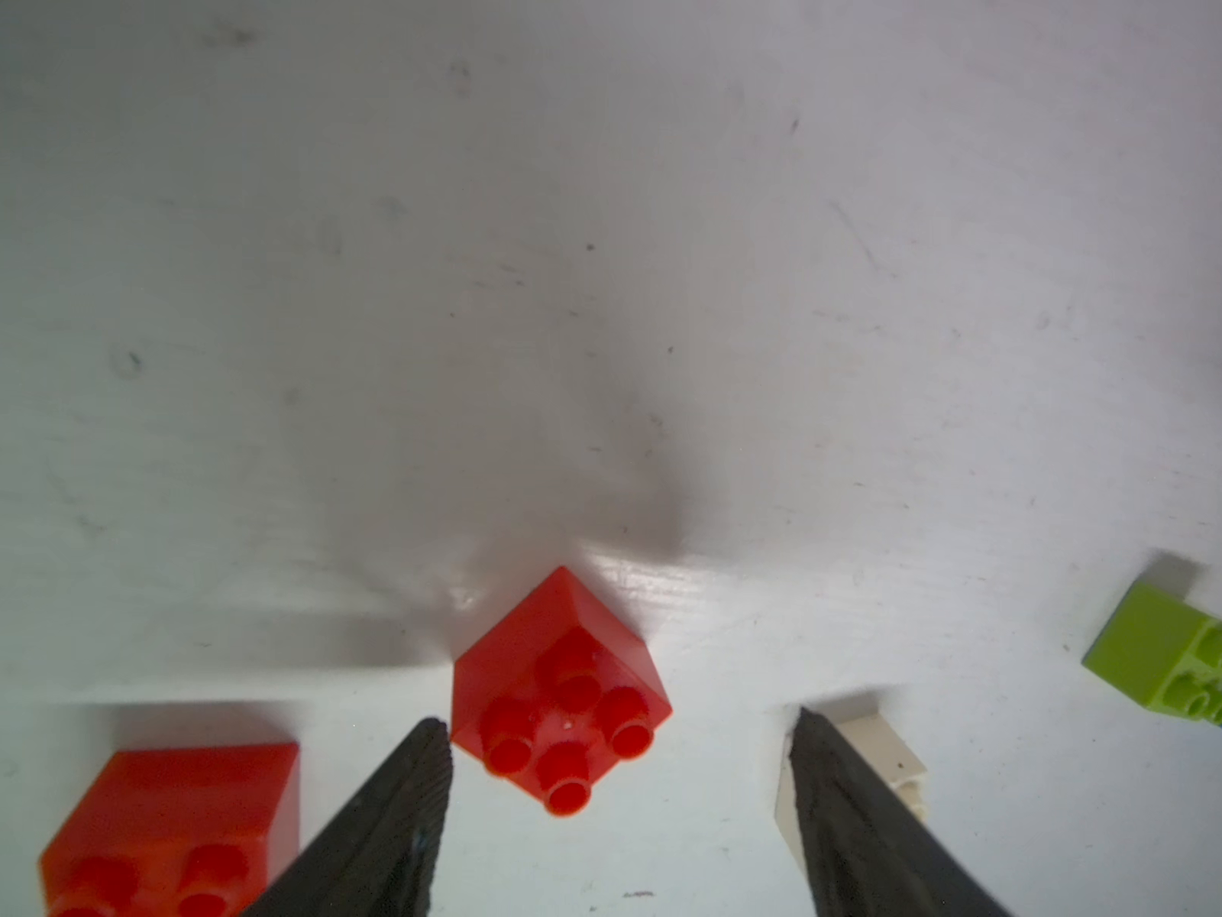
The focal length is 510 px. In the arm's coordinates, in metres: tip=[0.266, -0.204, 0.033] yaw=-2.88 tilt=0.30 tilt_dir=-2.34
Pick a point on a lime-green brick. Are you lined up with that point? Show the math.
Lime-green brick: at (1162, 652)
Where the gripper would land: (620, 725)
Error right in the image: about 0.168 m
Error up in the image: about -0.023 m (as if seen from straight overhead; perspective puts the point's pixel above the landing spot)
Image right, in the arm's axes = (cos(yaw), sin(yaw)) = (cos(-2.88), sin(-2.88)) = (-0.966, -0.259)
Image up, in the arm's axes = (-sin(yaw), cos(yaw)) = (0.259, -0.966)
Move = error right * image right + error up * image up = 0.168 * (-0.966, -0.259) + (-0.023) * (0.259, -0.966) = (-0.168, -0.021) m
Goal = tip + move = (0.266, -0.204) + (-0.168, -0.021) = (0.098, -0.225) m
Length of the move = sqrt((-0.168)^2 + (-0.021)^2) = 0.169 m
Lined up (within 0.02 m)? 0.169 >= 0.02, so no
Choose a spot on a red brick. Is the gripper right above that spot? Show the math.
Red brick: at (558, 699)
Where the gripper would land: (620, 725)
Error right in the image: about -0.012 m
Error up in the image: about 0.007 m
Image right, in the arm's axes = (cos(yaw), sin(yaw)) = (cos(-2.88), sin(-2.88)) = (-0.966, -0.259)
Image up, in the arm's axes = (-sin(yaw), cos(yaw)) = (0.259, -0.966)
Move = error right * image right + error up * image up = -0.012 * (-0.966, -0.259) + 0.007 * (0.259, -0.966) = (0.013, -0.004) m
Goal = tip + move = (0.266, -0.204) + (0.013, -0.004) = (0.279, -0.208) m
Length of the move = sqrt(0.013^2 + (-0.004)^2) = 0.014 m
Lined up (within 0.02 m)? 0.014 < 0.02, so yes
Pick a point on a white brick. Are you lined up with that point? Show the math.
White brick: at (892, 753)
Where the gripper would land: (620, 725)
Error right in the image: about 0.080 m
Error up in the image: about -0.041 m
Image right, in the arm's axes = (cos(yaw), sin(yaw)) = (cos(-2.88), sin(-2.88)) = (-0.966, -0.259)
Image up, in the arm's axes = (-sin(yaw), cos(yaw)) = (0.259, -0.966)
Move = error right * image right + error up * image up = 0.080 * (-0.966, -0.259) + (-0.041) * (0.259, -0.966) = (-0.088, 0.019) m
Goal = tip + move = (0.266, -0.204) + (-0.088, 0.019) = (0.178, -0.185) m
Length of the move = sqrt((-0.088)^2 + 0.019^2) = 0.090 m
Lined up (within 0.02 m)? 0.090 >= 0.02, so no
